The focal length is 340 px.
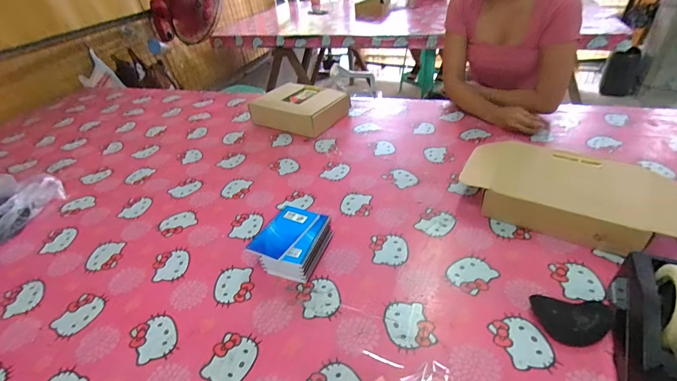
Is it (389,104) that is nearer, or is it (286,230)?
(286,230)

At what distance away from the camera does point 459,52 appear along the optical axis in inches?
43.56

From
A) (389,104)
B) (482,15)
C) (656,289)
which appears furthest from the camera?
(389,104)

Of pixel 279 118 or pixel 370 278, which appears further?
pixel 279 118

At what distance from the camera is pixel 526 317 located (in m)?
0.54

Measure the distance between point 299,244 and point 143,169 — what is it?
636mm

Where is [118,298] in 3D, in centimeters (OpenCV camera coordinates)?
(-40.9, 20.1, 63.6)

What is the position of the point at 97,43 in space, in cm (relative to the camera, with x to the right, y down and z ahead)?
(-119.6, -72.9, 169.9)

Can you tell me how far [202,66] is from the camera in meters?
2.42

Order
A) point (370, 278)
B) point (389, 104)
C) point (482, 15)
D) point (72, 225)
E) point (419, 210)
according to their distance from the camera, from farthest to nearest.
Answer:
point (389, 104)
point (482, 15)
point (72, 225)
point (419, 210)
point (370, 278)

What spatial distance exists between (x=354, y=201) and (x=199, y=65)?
208.4 centimetres

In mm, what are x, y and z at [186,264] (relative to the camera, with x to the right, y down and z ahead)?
(-310, 150, 695)

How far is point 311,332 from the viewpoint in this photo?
1.815 ft

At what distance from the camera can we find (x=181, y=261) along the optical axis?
698 millimetres

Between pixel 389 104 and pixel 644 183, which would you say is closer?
pixel 644 183

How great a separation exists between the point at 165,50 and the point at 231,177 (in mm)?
1616

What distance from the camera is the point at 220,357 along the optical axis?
1.739 ft

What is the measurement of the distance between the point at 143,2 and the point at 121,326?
2117 millimetres

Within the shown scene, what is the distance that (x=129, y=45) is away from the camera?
6.036ft

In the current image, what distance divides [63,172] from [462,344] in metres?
1.21

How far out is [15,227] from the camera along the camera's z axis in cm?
82.0

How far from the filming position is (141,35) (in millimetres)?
1922

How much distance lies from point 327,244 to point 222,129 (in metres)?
0.68
